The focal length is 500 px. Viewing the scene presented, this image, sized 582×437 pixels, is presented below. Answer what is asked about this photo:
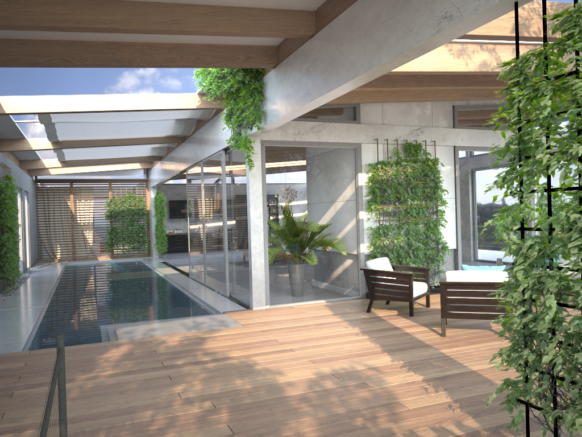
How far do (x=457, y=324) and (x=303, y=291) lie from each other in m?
2.64

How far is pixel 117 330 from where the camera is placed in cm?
667

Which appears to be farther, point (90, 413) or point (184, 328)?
point (184, 328)

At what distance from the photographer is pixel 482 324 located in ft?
20.9

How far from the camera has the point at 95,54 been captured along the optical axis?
577 centimetres

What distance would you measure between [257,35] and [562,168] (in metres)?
3.61

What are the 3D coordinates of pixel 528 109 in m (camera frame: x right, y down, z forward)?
(1.46, -0.67, 3.08)

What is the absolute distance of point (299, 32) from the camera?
17.8ft

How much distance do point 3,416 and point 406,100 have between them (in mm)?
7017

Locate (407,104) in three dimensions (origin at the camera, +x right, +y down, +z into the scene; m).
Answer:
(2.09, -2.04, 9.00)

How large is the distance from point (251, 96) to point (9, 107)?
3.79m

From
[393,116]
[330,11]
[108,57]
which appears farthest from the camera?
[393,116]

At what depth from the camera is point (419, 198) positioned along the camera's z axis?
8.84m

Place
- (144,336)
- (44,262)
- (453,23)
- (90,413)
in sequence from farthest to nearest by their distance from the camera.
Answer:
(44,262) → (144,336) → (90,413) → (453,23)

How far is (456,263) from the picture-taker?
9440 mm

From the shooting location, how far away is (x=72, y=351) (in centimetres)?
565

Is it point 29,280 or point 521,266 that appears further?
point 29,280

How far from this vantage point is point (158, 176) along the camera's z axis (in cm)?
1750

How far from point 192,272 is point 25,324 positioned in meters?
5.29

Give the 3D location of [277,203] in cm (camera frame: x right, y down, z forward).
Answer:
(-21, -23, 808)

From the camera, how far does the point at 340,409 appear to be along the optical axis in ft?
12.3

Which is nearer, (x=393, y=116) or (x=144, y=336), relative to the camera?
(x=144, y=336)

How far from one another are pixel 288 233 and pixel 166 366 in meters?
3.60
